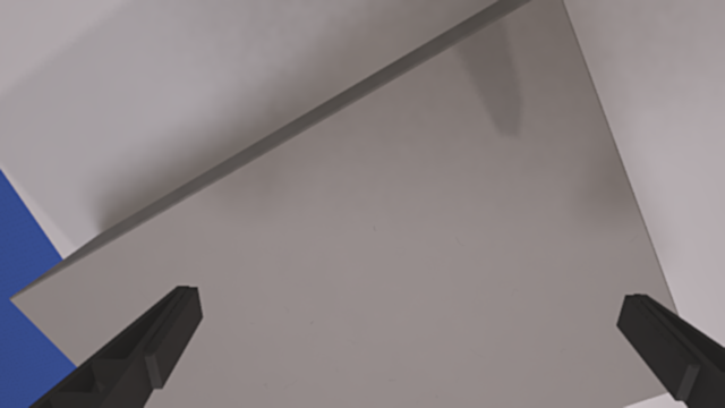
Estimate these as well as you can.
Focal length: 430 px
the spot at (368, 164) → the box at pixel (397, 244) length (mm): 31
closest to lens, the spot at (53, 349) or the spot at (321, 320): spot at (321, 320)
camera depth of the box at pixel (397, 244) (mm): 150
real distance the spot at (540, 364) to the spot at (356, 299) (mm): 77
